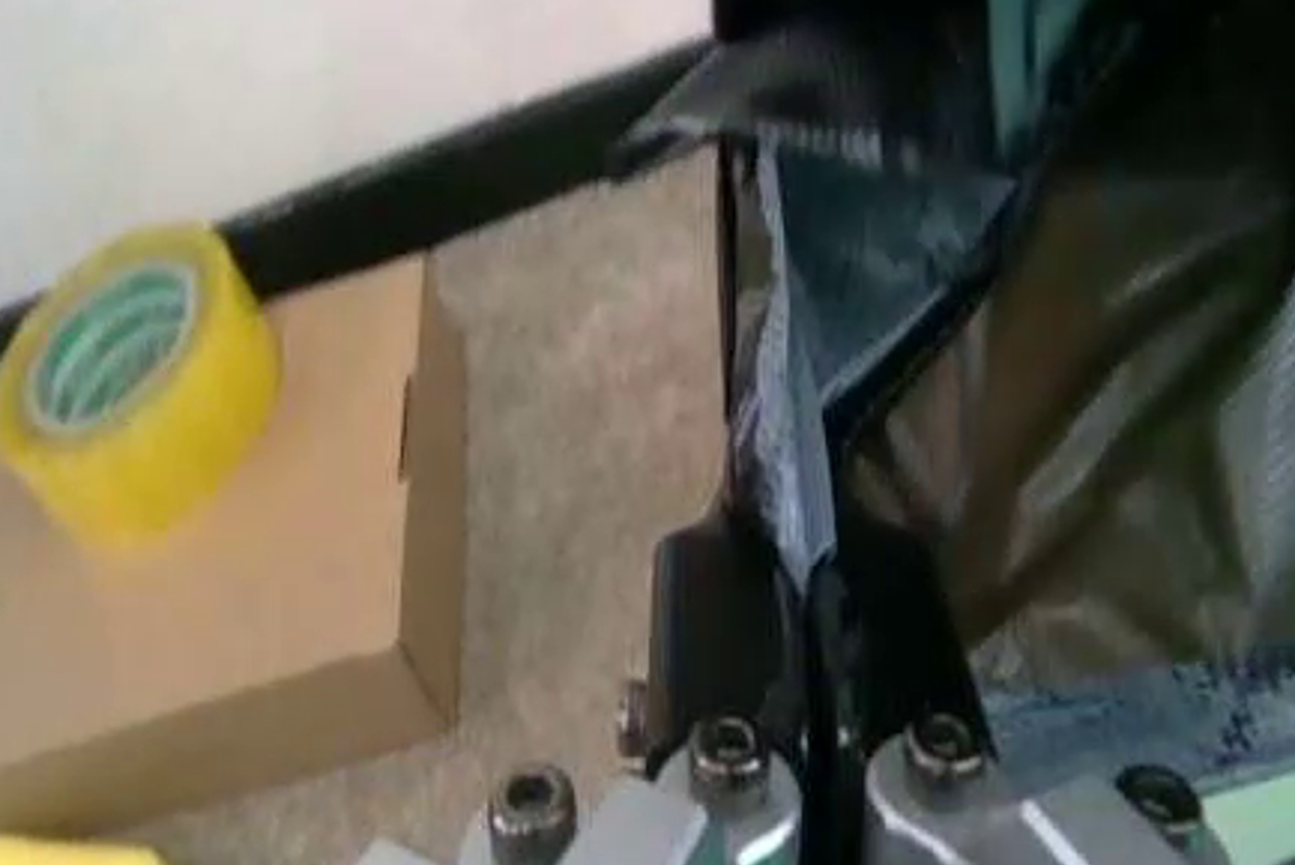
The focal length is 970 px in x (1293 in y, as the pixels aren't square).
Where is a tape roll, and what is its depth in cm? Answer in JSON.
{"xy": [127, 420], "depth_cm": 41.8}
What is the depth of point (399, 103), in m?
0.541
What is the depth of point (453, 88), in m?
0.541
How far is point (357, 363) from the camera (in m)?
0.468
